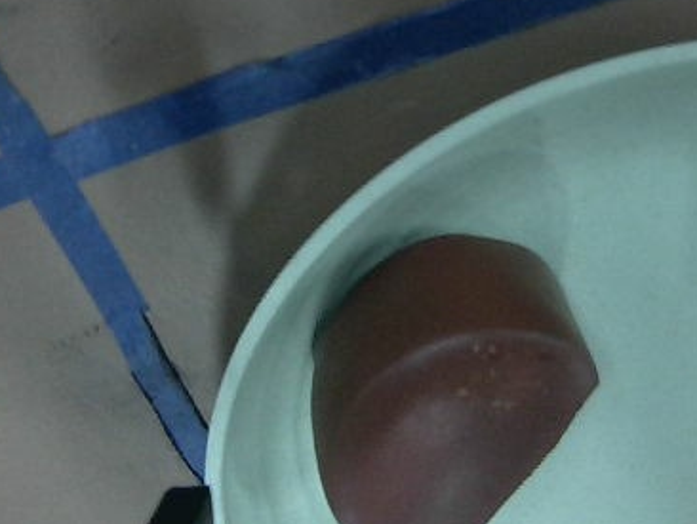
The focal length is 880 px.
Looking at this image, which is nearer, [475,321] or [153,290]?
[475,321]

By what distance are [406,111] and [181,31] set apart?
4.4cm

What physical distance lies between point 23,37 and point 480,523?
0.124 metres

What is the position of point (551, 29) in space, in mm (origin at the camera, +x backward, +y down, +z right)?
(-160, -43, 38)

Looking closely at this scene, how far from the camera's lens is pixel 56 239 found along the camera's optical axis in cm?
18.3

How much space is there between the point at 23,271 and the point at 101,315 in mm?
18

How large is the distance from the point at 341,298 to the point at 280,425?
0.110 feet

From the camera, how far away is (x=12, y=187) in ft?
0.578

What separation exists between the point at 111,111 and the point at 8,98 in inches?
0.73

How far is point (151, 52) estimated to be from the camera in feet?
0.531

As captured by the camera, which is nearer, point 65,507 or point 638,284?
point 638,284

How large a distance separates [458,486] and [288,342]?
4.3cm

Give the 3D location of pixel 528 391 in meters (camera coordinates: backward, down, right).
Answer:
(-0.156, 0.023, 0.032)

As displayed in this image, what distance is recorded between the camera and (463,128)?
0.466ft

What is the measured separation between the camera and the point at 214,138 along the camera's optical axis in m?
0.171

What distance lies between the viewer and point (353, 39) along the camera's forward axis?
0.527 feet

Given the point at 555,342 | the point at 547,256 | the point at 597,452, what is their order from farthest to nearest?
the point at 597,452 → the point at 547,256 → the point at 555,342

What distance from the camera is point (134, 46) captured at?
161mm

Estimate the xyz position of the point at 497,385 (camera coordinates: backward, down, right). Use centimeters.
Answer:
(-15.5, 2.2, 2.6)

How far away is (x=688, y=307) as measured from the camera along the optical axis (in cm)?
19.1

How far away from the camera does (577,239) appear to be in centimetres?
18.1

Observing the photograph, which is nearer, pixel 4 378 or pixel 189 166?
pixel 189 166

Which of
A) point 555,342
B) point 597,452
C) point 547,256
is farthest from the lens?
point 597,452
